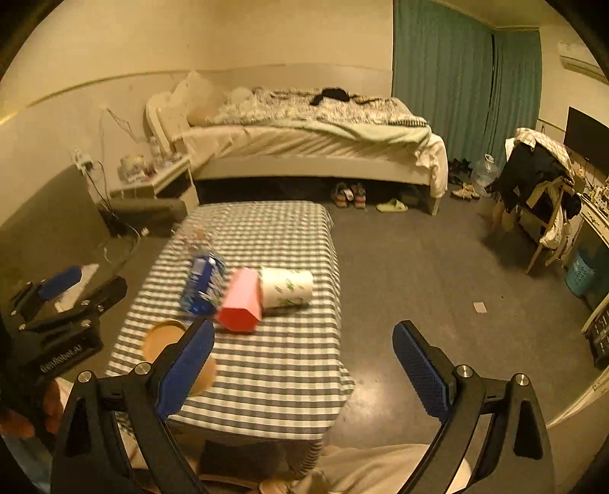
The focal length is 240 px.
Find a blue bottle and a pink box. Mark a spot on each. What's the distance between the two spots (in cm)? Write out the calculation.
Blue bottle: at (201, 297), depth: about 33.8 cm
Pink box: at (239, 312), depth: about 32.7 cm
Offset in the image plane: about 6.8 cm
Depth offset = 33.8 - 32.7 = 1.1 cm
Straight-line distance = sqrt(offset in the image plane^2 + depth offset^2) = sqrt(6.8^2 + 1.1^2) = 6.9 cm
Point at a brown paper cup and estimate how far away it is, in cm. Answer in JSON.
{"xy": [166, 333], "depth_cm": 26.1}
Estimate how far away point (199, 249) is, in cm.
50.3
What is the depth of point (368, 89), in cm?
223.5
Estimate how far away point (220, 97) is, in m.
2.05
